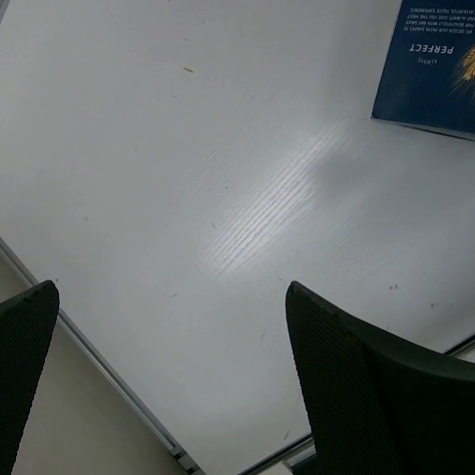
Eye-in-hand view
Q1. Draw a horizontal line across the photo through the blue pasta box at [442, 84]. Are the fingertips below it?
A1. Yes

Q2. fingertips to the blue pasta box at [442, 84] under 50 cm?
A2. Yes

